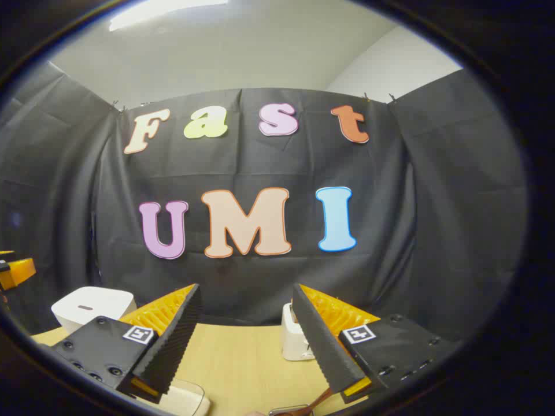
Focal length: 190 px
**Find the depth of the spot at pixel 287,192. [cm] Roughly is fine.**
78

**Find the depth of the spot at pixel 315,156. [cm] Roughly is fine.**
81

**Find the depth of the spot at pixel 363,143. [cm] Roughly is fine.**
83

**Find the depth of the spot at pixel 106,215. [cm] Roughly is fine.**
67

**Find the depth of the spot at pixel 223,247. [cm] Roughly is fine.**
73

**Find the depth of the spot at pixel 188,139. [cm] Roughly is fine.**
79

